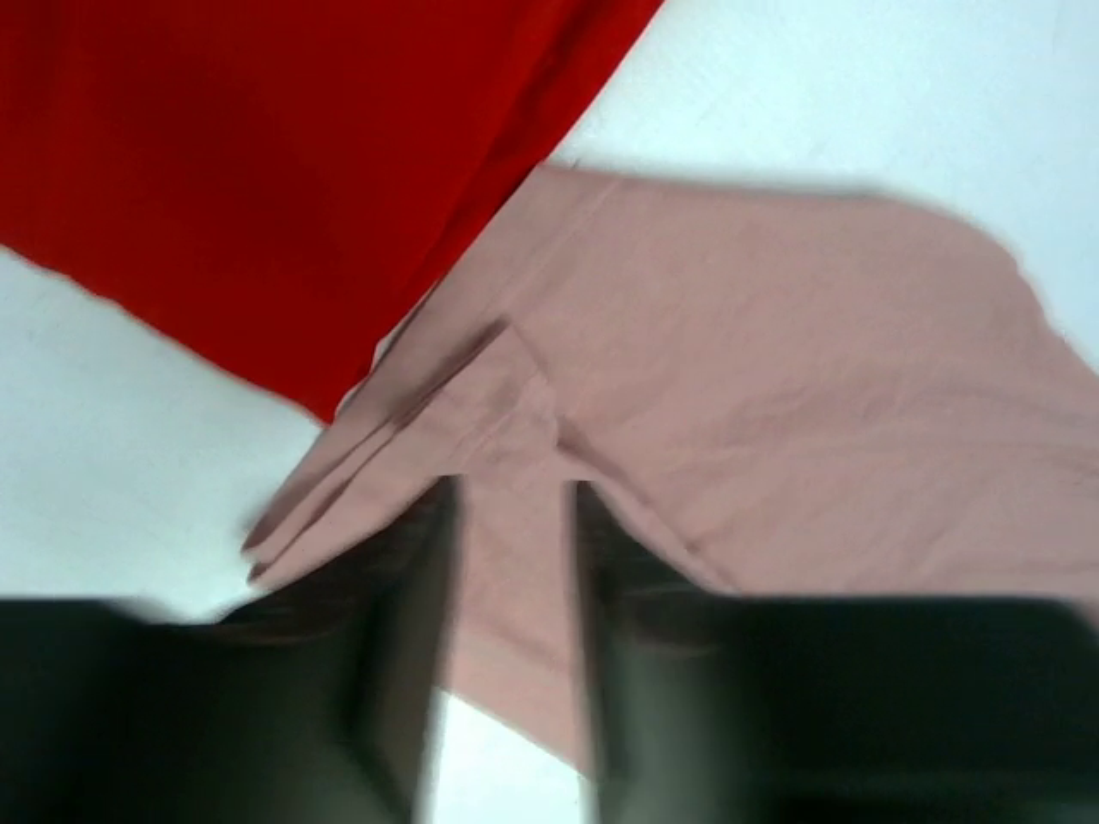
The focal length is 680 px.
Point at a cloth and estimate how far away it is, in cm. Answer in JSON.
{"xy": [814, 393], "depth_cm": 28.4}
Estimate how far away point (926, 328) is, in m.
0.283
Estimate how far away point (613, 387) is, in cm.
26.7
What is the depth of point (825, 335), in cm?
27.6
